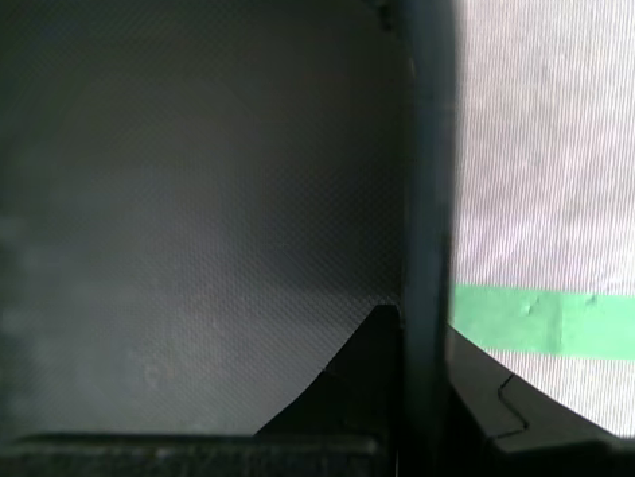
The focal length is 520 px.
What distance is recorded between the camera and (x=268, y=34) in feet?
0.442

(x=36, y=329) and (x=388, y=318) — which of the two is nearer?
(x=388, y=318)

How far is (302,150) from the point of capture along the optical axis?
138 millimetres

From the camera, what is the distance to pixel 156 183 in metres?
0.149

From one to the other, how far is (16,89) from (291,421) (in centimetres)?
13.9

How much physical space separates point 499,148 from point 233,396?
10.5cm

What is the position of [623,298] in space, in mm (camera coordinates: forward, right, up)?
(140, 86, -17)

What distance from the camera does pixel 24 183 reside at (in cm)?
15.8

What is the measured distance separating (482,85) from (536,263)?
0.053m

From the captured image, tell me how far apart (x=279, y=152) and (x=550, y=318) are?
90 mm

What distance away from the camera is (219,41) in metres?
0.138

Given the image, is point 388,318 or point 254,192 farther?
point 254,192

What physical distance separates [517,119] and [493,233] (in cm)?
3.3

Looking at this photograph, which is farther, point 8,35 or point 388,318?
point 8,35

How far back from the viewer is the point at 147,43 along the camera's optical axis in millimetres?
142

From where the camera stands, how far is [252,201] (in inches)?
5.66

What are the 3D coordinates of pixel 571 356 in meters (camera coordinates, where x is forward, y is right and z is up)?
(0.146, 0.073, -0.034)

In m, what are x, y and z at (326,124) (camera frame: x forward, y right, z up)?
(0.135, 0.002, 0.029)

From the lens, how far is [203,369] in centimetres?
15.6

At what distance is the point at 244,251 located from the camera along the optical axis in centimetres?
14.7

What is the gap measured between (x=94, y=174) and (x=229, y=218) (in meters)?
0.042

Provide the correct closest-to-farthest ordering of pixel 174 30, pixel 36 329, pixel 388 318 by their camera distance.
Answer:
pixel 388 318
pixel 174 30
pixel 36 329

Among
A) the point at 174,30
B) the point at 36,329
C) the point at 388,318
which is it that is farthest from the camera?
the point at 36,329
